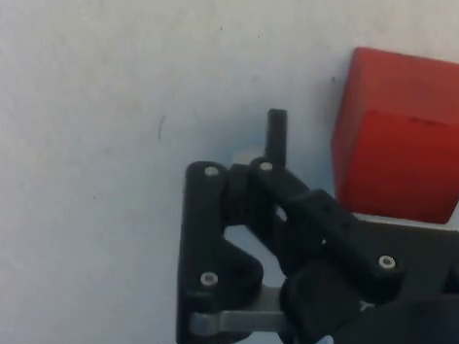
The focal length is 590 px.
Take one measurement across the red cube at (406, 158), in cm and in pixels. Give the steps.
Actual span ≈ 6.6 cm
Edges: (397, 217), (424, 58)
Apparent span = sqrt((424 - 397)^2 + (217 - 58)^2) = 161 px
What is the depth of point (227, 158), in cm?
28.3
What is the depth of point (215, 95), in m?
0.261
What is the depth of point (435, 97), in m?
0.221
